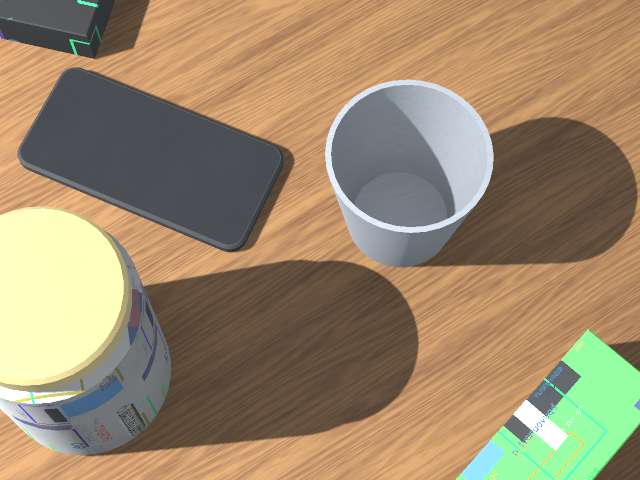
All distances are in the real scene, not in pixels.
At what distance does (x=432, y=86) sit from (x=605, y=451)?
204 mm

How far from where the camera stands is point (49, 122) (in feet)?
2.372

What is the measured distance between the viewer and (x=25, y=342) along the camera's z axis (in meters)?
0.538

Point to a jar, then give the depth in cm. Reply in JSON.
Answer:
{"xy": [75, 334], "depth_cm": 53.9}

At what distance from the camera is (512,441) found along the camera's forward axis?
0.627m

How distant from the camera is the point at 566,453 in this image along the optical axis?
24.59 inches

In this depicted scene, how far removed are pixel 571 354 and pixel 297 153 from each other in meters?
0.197

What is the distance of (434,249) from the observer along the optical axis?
0.673 meters

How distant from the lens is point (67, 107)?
2.383 feet

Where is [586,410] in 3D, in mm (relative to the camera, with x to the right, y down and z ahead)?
(135, 86, 632)

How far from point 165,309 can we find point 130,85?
0.465ft

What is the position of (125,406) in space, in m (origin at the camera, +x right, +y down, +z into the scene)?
(-0.094, 0.081, 0.607)

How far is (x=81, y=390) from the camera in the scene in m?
0.550

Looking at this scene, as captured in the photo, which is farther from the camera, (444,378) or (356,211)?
(444,378)

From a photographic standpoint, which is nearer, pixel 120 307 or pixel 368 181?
pixel 120 307

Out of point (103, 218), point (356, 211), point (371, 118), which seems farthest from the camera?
point (103, 218)

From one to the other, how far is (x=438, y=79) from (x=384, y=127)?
8.4 cm

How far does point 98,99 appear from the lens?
72.8cm

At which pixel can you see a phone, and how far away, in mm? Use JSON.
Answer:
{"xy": [152, 159], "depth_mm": 714}
